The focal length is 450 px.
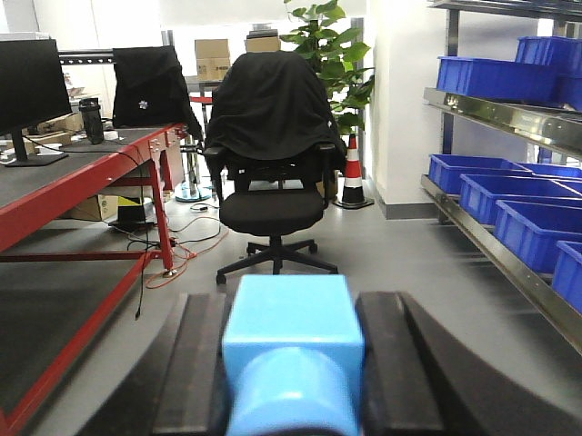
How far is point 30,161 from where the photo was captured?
1.733m

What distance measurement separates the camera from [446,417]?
0.234 ft

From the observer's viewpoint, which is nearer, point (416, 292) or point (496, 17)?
point (416, 292)

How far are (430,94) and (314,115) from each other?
2.370ft

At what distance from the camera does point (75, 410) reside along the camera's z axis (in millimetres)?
1490

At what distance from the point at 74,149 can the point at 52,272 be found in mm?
861

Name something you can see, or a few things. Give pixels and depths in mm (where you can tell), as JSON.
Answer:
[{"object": "light blue block", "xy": [292, 341], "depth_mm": 84}, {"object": "traffic cone", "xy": [355, 172]}]

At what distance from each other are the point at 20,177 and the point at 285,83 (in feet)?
4.030

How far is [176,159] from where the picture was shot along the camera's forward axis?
251.4 cm

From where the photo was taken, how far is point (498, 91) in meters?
2.047

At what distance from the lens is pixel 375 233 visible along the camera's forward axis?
2.703 m

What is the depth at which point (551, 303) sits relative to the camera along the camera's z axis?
4.574 feet

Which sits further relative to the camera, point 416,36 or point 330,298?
point 416,36

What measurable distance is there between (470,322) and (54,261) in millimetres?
2005

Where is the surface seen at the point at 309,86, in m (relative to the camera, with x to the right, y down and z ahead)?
(0.091, -0.575, 2.229)

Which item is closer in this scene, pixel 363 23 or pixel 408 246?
pixel 408 246

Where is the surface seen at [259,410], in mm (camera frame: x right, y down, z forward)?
(-5, 34, 75)

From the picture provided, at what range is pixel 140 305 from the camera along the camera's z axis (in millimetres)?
2076
